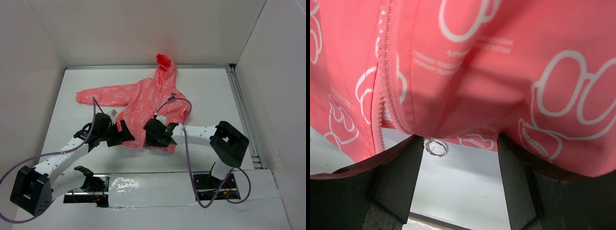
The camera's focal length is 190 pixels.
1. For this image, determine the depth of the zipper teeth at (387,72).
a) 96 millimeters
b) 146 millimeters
a
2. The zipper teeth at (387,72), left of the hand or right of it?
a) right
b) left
b
